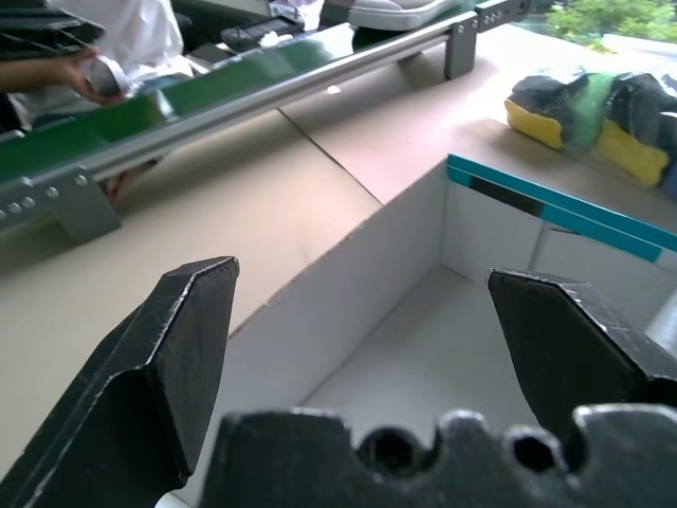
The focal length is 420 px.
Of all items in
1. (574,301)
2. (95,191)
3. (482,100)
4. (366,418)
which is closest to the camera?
(574,301)

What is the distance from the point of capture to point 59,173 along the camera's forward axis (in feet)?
1.069

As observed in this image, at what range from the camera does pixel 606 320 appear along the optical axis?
66 mm

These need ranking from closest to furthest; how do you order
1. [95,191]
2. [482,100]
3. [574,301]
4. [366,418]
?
[574,301], [366,418], [95,191], [482,100]

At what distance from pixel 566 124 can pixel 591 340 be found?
0.397 metres

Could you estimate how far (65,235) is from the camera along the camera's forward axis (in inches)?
14.46

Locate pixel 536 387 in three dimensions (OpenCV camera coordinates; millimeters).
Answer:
(39, 26, 80)

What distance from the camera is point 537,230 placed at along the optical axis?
9.38 inches

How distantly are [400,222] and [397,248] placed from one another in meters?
0.018

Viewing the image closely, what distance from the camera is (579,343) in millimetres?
68

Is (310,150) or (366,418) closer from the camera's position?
(366,418)

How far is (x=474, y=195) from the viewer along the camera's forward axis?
25.6 centimetres

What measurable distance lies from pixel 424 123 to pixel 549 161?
0.455 ft

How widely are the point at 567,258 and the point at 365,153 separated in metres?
0.246

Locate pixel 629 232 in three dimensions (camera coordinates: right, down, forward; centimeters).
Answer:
(14.5, -1.0, 20.3)

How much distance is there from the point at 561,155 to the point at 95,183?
1.406 ft

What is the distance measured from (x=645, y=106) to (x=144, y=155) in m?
0.424

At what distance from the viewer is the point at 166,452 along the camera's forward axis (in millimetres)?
64

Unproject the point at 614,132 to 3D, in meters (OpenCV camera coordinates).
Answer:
(0.247, -0.106, 0.365)

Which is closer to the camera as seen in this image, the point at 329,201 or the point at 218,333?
the point at 218,333

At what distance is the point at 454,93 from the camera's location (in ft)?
1.695

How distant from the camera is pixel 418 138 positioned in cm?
45.1

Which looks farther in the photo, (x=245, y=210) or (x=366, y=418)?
(x=245, y=210)
